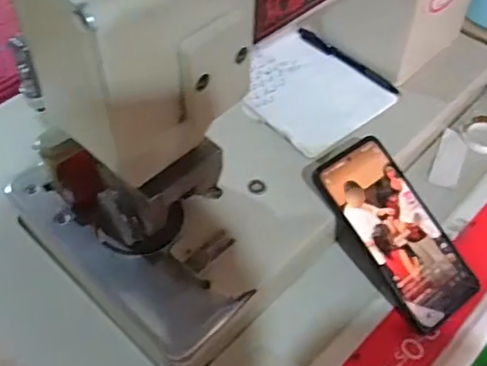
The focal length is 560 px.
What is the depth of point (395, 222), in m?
0.481
